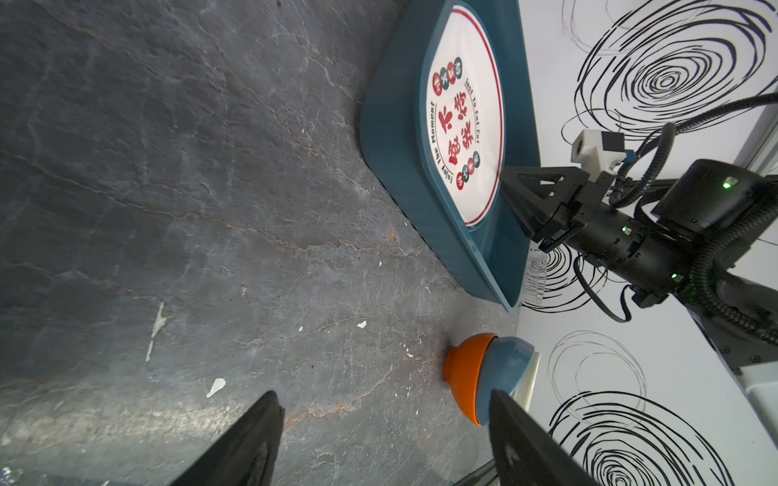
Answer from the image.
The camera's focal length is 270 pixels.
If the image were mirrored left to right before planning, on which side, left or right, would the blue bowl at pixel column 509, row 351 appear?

left

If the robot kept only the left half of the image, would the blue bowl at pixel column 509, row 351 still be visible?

no

